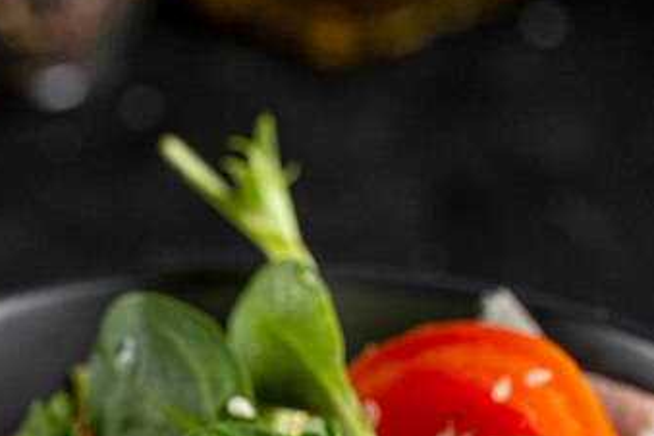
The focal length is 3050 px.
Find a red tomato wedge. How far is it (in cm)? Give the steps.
Position in the image: (473, 409)
Edge pixels: (381, 433), (589, 382)
Size in the image = sqrt((589 - 381)**2 + (433 - 382)**2) = 214 px
True size ~ 3.6 cm
Distance from the camera = focal length * true size / size in the image = 3050 * 3.6 / 214 = 51.3 cm
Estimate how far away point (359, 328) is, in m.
0.562
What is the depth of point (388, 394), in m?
0.521
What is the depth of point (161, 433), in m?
0.512
